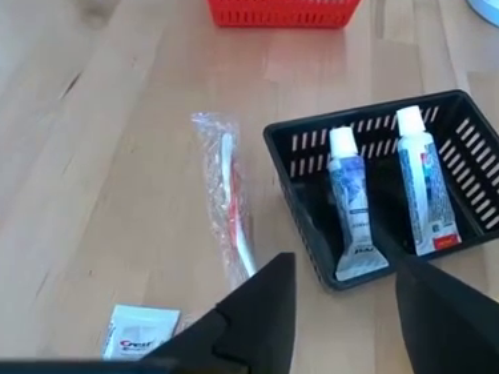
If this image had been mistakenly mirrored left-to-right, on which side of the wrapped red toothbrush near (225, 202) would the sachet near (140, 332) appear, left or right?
right
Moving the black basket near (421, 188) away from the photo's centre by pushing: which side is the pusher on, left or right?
left
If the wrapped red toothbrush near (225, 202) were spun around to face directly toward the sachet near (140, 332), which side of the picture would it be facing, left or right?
left
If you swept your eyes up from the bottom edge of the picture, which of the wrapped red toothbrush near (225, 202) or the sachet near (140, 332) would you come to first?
the sachet
